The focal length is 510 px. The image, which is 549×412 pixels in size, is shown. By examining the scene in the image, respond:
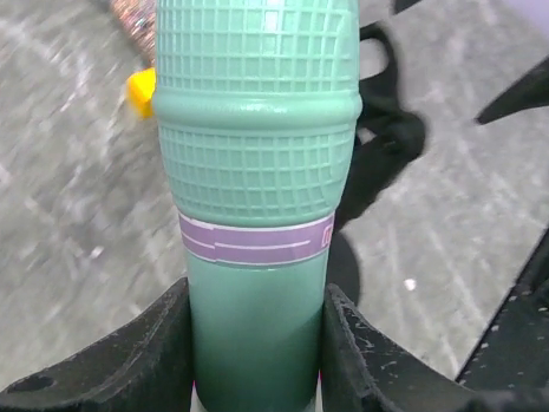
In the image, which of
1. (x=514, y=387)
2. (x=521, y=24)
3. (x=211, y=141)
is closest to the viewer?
(x=211, y=141)

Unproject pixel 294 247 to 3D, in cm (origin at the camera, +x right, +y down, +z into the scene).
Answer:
(0.4, 0.9, 10.8)

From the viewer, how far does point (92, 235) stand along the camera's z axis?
1.165 ft

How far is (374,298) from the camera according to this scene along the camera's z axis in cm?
39.9

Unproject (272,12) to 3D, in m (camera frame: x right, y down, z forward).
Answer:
(0.000, -0.033, 0.090)

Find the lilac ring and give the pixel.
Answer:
[256, 239]

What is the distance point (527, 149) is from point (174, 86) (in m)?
0.529

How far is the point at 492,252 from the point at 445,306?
0.272ft

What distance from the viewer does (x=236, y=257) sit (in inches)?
4.20

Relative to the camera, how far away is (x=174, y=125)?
10.0 cm

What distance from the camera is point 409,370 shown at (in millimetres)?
83

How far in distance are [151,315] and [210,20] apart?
6.2 centimetres

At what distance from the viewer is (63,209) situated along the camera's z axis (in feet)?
1.173

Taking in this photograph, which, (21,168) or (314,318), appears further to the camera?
(21,168)

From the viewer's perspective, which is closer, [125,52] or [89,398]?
[89,398]

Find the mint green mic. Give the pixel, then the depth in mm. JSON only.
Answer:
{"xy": [256, 123], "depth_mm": 93}

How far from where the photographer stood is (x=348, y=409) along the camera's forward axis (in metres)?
0.080

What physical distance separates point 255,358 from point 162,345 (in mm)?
27

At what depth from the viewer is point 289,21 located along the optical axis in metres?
0.091
